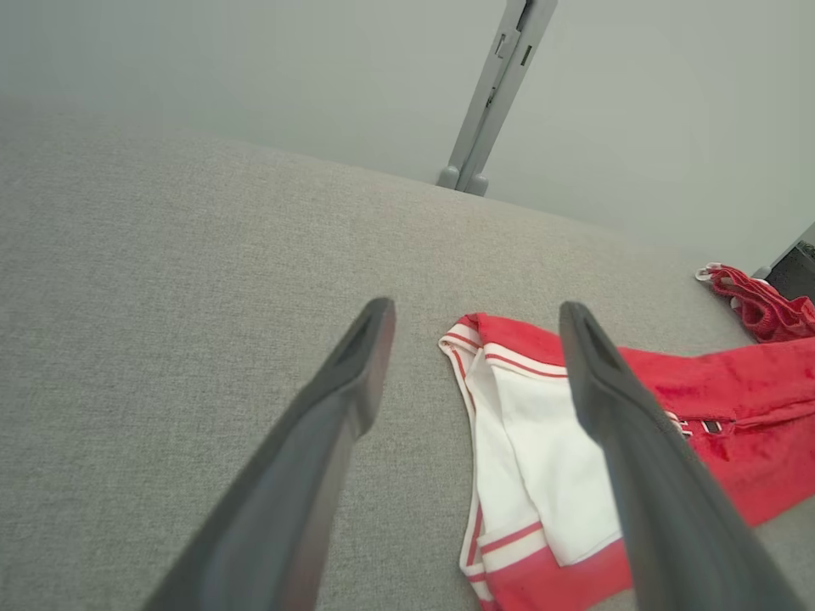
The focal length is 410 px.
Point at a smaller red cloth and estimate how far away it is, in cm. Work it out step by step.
Location: (779, 319)
Endpoints: (751, 333), (770, 286)
Span in the image = sqrt((770 - 751)**2 + (333 - 286)**2) = 51 px
True span ~ 6.0 cm
Distance = focal length * true span / span in the image = 410 * 6.0 / 51 = 48.2 cm
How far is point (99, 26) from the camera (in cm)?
58.0
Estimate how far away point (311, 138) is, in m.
0.76
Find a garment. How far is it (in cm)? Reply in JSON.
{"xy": [779, 438], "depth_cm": 33.8}
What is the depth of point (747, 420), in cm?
34.0
